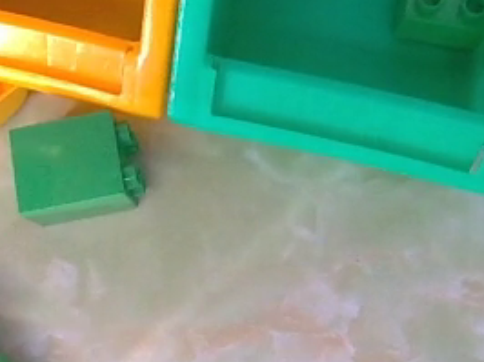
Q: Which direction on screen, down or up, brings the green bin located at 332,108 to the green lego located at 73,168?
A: Down
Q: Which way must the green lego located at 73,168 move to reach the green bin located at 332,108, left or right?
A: Right
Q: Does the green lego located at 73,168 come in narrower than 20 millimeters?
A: No
